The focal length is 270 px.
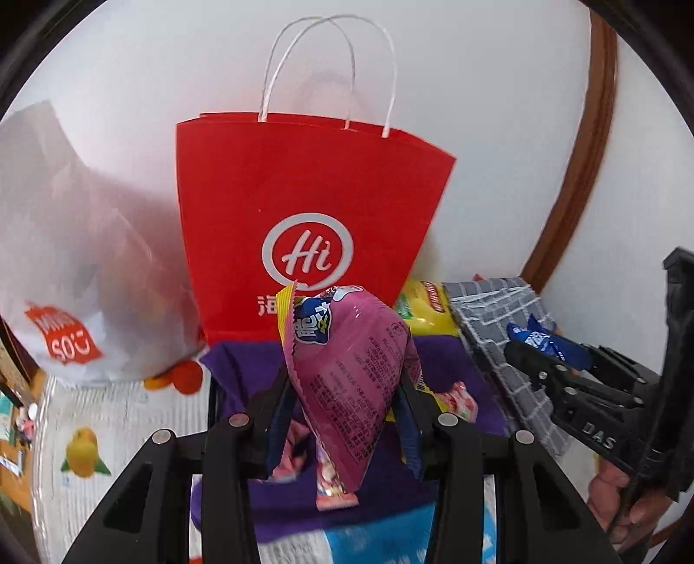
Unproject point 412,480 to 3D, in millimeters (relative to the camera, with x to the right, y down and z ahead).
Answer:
(75, 192, 231)

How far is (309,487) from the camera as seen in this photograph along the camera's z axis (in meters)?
0.212

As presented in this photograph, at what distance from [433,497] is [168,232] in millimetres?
430

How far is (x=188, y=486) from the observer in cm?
6.0

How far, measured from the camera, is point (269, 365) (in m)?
0.303

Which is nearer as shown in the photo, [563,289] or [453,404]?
[453,404]

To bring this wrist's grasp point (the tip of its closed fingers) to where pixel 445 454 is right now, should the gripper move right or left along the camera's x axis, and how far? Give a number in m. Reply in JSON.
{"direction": "right", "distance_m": 0.031}

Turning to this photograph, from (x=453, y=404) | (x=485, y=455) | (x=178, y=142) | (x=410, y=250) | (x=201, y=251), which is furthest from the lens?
(x=453, y=404)

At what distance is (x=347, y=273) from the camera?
26.3 cm

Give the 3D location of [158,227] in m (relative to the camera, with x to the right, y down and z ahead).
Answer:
(-0.239, -0.096, 0.277)

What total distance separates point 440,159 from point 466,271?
1.192ft

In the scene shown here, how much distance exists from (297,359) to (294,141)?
152mm

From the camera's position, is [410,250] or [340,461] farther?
[410,250]

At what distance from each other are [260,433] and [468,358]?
33.8 cm

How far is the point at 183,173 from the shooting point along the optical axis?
15.5cm

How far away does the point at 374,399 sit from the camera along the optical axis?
98 millimetres

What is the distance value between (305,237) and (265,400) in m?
0.165

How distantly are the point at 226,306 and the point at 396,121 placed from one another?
303 mm

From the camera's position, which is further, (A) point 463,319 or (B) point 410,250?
(A) point 463,319

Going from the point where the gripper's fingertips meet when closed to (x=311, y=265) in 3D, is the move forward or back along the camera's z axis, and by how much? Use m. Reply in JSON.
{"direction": "forward", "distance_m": 0.118}

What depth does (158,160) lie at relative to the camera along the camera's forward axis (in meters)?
0.225

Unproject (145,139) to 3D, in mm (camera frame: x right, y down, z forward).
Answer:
(-227, -188, 201)

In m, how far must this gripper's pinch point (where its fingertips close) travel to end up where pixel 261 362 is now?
0.196

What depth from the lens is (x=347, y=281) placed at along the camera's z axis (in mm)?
270

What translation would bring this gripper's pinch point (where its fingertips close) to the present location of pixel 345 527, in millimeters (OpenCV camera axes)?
(3, 142, 22)

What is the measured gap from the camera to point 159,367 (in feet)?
0.834

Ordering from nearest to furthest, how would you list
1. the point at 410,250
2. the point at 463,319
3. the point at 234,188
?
the point at 234,188
the point at 410,250
the point at 463,319
